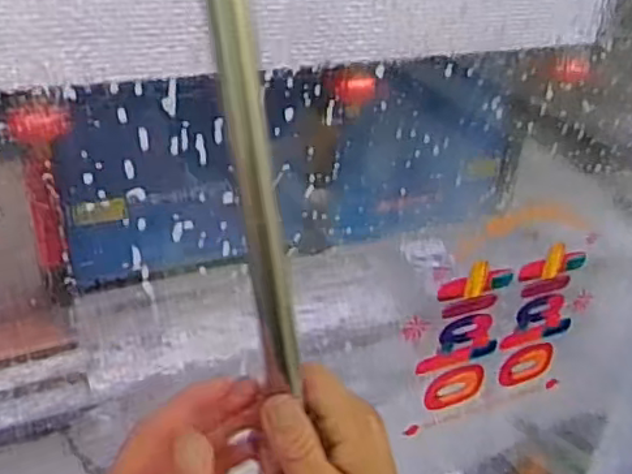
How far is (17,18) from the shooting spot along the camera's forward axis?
459 millimetres

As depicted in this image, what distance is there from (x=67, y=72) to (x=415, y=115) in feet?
0.909

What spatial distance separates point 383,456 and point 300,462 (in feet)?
0.162

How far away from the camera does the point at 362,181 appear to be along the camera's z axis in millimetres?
624

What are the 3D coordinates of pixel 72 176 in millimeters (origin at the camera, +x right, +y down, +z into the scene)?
(-167, -42, 513)

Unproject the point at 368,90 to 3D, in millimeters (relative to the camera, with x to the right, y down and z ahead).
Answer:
(42, -117, 577)

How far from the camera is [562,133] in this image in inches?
27.83

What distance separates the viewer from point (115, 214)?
54.1cm

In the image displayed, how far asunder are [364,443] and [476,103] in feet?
1.159

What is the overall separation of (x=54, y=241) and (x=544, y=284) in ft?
1.597

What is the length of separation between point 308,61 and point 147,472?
317 mm

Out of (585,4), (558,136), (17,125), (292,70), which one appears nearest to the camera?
(17,125)

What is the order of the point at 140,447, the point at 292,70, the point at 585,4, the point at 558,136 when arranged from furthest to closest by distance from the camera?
the point at 558,136 → the point at 585,4 → the point at 292,70 → the point at 140,447

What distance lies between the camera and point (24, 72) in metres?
0.468

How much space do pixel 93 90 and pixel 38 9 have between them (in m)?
0.058

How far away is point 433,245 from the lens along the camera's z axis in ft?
2.252

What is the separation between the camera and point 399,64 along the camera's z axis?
0.575m

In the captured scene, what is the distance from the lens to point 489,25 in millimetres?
599

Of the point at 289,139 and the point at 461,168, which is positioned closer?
the point at 289,139

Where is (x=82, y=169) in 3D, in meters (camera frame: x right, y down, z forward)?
(-0.161, -0.047, 0.514)

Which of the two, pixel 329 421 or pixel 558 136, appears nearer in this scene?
pixel 329 421

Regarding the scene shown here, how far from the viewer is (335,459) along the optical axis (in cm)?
37.6

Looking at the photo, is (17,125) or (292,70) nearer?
(17,125)
